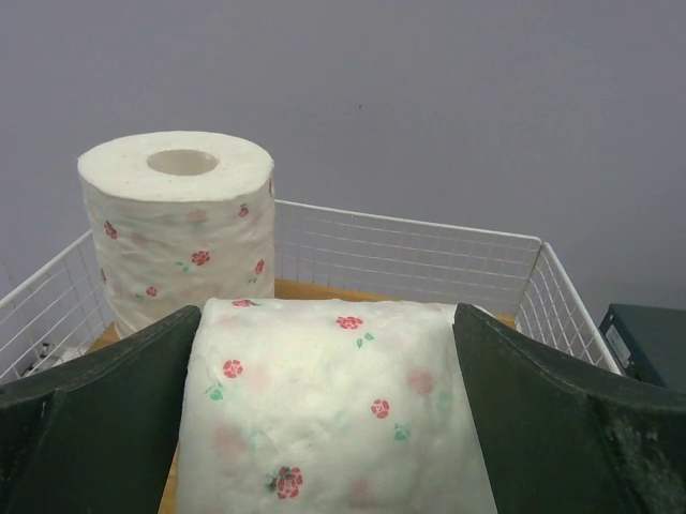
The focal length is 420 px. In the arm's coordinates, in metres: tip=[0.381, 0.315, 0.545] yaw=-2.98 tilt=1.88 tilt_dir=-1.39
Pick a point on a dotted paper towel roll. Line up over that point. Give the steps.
Dotted paper towel roll: at (179, 202)
Going straight down, the gripper lands at: (328, 314)
Error right in the picture ≈ -0.075 m
Error up in the picture ≈ 0.071 m
Picture right, in the arm's axes = (cos(yaw), sin(yaw)) = (cos(-2.98), sin(-2.98)) = (-0.987, -0.161)
Picture up, in the arm's axes = (-sin(yaw), cos(yaw)) = (0.161, -0.987)
Move = error right · picture right + error up · picture up = -0.075 · (-0.987, -0.161) + 0.071 · (0.161, -0.987) = (0.085, -0.058) m
New position = tip + move = (0.381, 0.315) + (0.085, -0.058) = (0.466, 0.257) m
Distance to move = √(0.085² + (-0.058)²) = 0.103 m
Lined up already (within 0.02 m)? 0.103 ≥ 0.02, so no
